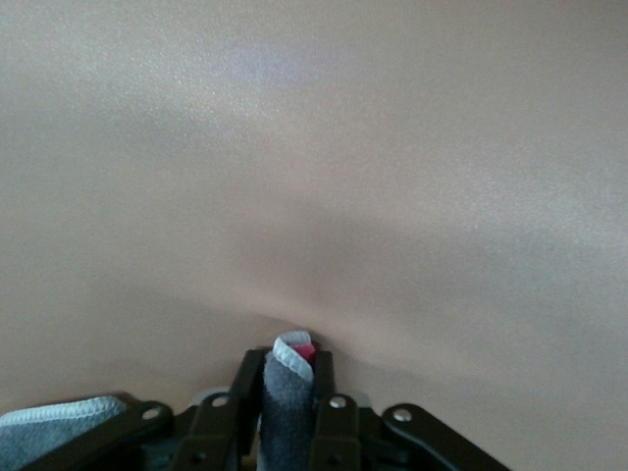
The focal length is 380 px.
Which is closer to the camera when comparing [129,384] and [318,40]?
[318,40]

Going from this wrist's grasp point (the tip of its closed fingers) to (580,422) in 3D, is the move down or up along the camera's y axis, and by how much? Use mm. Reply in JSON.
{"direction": "down", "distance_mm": 22}

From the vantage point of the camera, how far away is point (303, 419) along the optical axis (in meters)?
0.127

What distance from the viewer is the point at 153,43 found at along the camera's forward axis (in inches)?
5.63

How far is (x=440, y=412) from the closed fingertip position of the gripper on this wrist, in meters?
0.067

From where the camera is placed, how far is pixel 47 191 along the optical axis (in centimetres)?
15.3

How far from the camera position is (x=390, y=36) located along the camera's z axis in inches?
5.54

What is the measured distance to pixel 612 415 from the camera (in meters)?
0.164

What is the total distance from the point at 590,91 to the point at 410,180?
75 mm

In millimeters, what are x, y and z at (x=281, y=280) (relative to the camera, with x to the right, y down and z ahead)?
(-15, 18, 157)

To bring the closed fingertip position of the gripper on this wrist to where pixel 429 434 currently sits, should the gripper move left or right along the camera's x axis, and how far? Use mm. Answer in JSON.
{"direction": "right", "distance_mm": 41}

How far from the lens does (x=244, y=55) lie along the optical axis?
14.3 centimetres

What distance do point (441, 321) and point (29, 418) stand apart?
17.9 centimetres

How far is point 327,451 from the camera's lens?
3.53 inches

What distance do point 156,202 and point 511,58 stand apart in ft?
0.486

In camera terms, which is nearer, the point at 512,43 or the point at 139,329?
the point at 512,43

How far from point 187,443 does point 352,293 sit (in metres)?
0.084

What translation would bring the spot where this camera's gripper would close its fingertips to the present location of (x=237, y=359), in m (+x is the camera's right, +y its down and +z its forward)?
(-0.023, -0.007, -0.001)

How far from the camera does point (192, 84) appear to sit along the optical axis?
0.476 feet

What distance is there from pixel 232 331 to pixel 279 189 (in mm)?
63

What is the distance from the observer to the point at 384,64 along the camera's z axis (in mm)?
142

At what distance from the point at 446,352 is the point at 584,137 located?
0.331 feet

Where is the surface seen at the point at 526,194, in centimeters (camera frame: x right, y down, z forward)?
(8.3, -1.7, 14.9)

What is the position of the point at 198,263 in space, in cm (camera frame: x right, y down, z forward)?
(-4.9, 1.1, 15.6)
